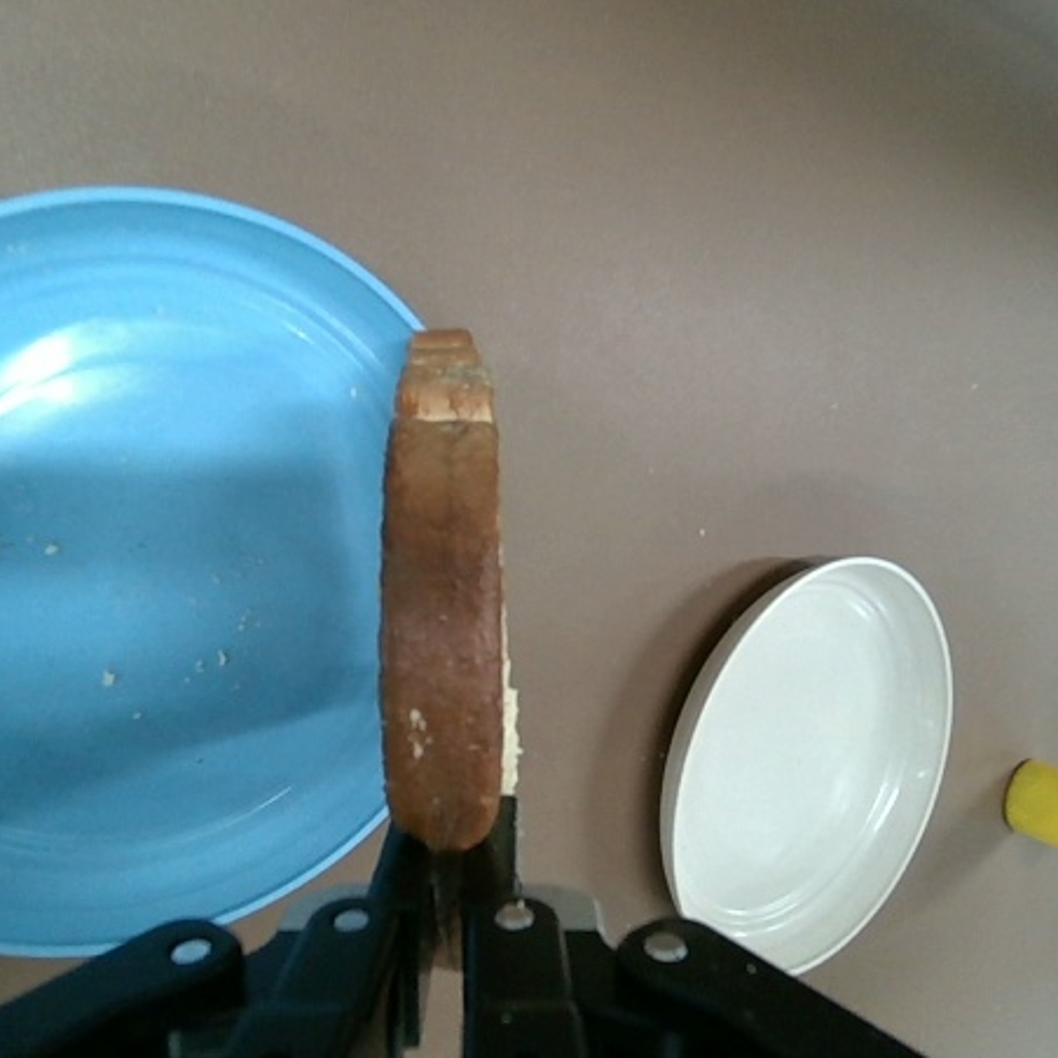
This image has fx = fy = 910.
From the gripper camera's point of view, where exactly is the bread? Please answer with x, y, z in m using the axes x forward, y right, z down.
(0.129, -0.010, 0.020)

